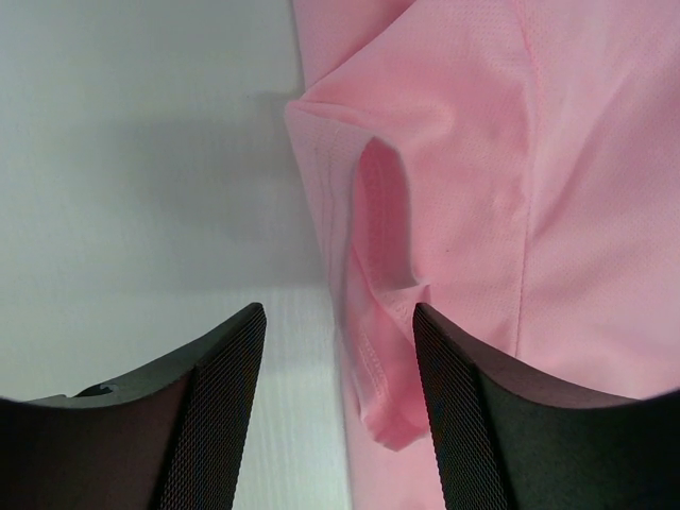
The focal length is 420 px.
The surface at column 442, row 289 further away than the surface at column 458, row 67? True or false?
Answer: true
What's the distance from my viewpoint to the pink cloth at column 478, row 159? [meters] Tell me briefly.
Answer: Its depth is about 0.155 m.
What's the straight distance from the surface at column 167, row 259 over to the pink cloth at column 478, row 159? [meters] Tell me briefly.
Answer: About 0.127 m apart.
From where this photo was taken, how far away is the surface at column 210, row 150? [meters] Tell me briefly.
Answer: 0.156 m.
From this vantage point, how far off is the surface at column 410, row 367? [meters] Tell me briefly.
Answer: Estimated at 0.176 m.
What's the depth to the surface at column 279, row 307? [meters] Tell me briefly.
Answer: 0.174 m.
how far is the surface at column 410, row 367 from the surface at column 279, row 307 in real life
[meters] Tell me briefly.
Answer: The distance is about 0.060 m.
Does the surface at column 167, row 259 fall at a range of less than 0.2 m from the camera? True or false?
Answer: true
